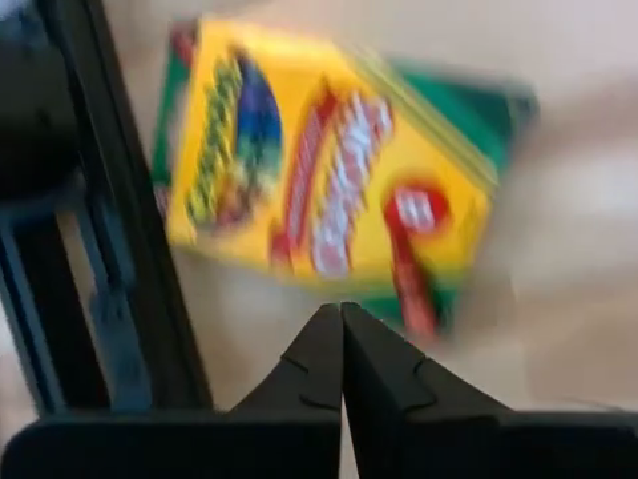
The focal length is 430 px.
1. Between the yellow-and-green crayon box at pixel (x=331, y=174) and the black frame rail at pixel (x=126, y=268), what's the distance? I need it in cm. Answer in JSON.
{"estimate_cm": 8.0}
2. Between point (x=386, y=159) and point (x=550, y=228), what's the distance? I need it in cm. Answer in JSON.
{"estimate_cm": 5.0}
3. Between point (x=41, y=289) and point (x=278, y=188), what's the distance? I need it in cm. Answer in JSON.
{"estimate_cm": 11.1}
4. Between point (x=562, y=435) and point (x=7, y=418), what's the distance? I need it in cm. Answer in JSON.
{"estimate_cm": 28.2}
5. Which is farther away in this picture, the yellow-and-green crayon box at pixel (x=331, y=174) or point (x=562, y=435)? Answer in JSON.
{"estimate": "yellow-and-green crayon box at pixel (x=331, y=174)"}
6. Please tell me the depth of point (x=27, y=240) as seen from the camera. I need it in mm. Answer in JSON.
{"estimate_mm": 169}
